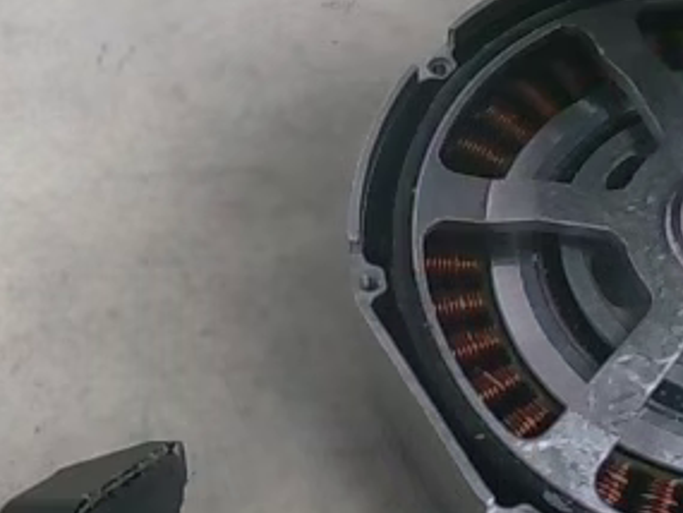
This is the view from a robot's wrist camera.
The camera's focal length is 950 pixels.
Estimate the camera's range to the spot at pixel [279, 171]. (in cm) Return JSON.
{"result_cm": 15.9}
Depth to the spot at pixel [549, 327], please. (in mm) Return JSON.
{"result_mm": 107}
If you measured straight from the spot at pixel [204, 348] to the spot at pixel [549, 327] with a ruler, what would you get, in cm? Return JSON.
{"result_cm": 5.1}
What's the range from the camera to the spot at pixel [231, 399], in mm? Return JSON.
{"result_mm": 127}
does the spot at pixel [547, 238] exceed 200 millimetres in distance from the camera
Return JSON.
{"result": false}
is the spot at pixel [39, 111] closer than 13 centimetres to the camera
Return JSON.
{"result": false}
